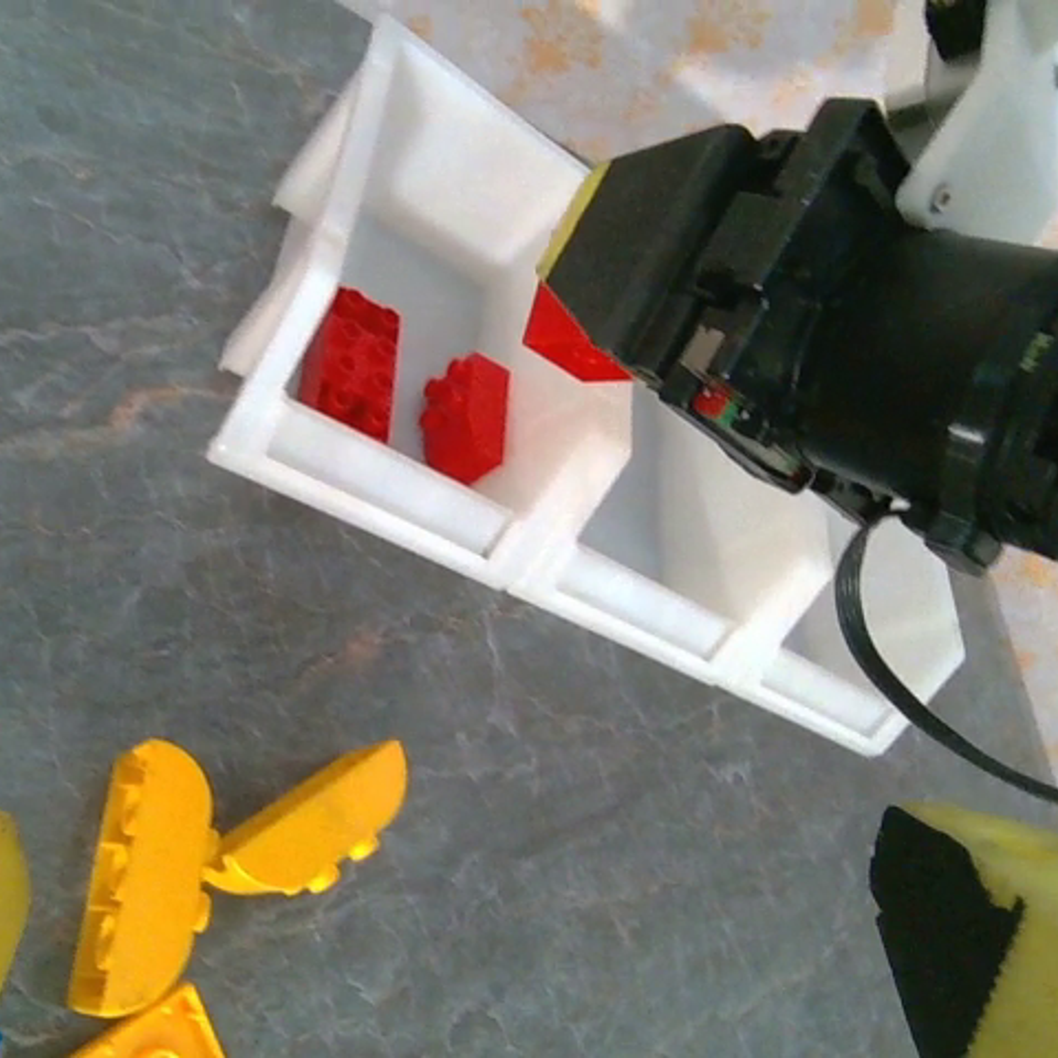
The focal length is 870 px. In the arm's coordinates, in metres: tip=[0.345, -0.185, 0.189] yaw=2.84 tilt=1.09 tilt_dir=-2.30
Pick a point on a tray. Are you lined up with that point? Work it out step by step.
Tray: pixel (402, 472)
Going straight down, the gripper lands at: (21, 926)
Error right in the picture ≈ 0.081 m
Error up in the picture ≈ 0.140 m
Picture right, in the arm's axes = (cos(yaw), sin(yaw)) = (cos(2.84), sin(2.84)) = (-0.955, 0.297)
Picture up, in the arm's axes = (-sin(yaw), cos(yaw)) = (-0.297, -0.955)
Move = error right * picture right + error up * picture up = 0.081 * (-0.955, 0.297) + 0.140 * (-0.297, -0.955) = (-0.119, -0.110) m
Goal = tip + move = (0.345, -0.185) + (-0.119, -0.110) = (0.226, -0.295) m
Distance to move = sqrt((-0.119)^2 + (-0.110)^2) = 0.162 m
Lined up (within 0.02 m)? 0.162 >= 0.02, so no
